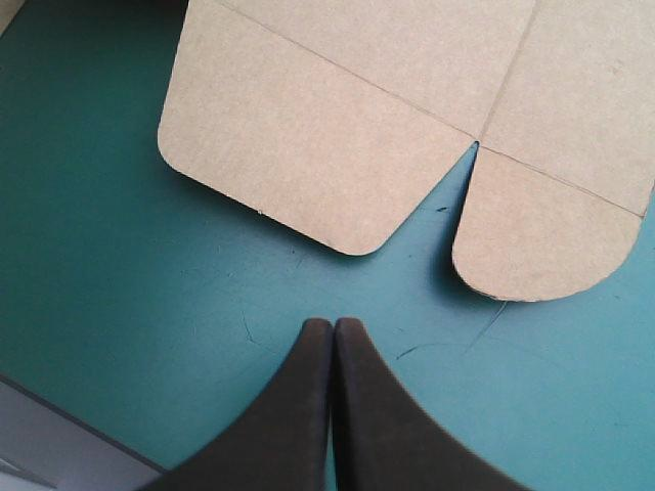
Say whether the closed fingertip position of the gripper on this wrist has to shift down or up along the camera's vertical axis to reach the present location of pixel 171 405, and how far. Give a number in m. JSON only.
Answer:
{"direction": "down", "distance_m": 0.058}

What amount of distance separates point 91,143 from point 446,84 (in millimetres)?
195

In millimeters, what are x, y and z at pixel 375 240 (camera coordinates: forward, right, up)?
(253, 24, -10)

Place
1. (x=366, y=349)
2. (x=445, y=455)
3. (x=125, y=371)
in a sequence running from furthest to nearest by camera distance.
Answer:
(x=125, y=371), (x=366, y=349), (x=445, y=455)

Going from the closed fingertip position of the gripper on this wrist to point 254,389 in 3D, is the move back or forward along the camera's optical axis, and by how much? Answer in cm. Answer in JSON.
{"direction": "forward", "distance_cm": 13.2}

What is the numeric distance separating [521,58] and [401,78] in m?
0.07

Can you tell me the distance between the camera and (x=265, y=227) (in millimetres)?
273

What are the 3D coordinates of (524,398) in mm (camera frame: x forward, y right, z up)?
(259, 101, -90)

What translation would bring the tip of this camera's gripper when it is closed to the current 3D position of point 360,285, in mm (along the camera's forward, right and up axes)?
(146, 17, -2)

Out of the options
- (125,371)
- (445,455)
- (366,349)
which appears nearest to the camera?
(445,455)

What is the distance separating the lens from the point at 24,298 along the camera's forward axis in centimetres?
25.9

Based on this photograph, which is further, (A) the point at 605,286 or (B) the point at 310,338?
(A) the point at 605,286

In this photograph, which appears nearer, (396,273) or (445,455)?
(445,455)

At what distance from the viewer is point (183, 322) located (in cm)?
26.0

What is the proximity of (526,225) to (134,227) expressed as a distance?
8.05 inches

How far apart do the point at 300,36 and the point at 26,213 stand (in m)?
0.17

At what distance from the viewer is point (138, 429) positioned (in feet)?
0.81

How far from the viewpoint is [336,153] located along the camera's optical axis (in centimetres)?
25.5

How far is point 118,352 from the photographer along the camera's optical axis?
25.5 cm

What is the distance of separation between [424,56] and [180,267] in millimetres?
169

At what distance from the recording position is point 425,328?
265 mm

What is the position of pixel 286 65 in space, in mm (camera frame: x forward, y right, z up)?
(260, -21, 80)

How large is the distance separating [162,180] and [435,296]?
0.526ft

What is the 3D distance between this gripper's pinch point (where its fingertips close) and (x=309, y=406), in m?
0.04

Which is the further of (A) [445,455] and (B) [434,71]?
(B) [434,71]

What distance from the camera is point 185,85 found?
255 millimetres

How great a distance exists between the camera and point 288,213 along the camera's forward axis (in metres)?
0.25
